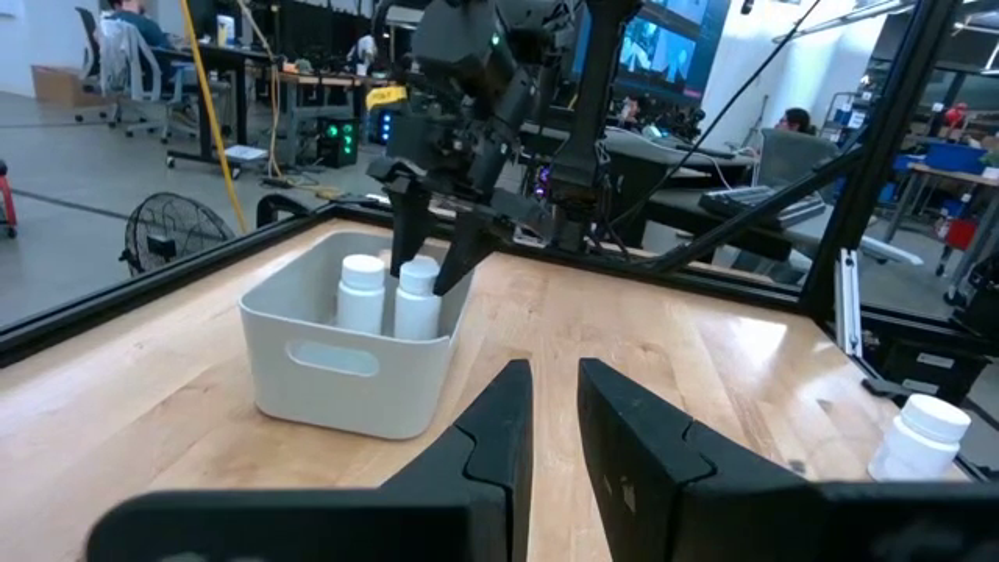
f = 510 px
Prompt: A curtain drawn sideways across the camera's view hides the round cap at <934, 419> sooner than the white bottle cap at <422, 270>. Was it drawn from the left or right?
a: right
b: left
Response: a

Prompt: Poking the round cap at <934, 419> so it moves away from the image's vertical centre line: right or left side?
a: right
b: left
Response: b

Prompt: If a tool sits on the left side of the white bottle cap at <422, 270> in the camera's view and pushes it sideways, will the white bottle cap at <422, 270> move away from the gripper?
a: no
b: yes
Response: a

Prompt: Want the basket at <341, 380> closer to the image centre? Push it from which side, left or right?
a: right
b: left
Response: b

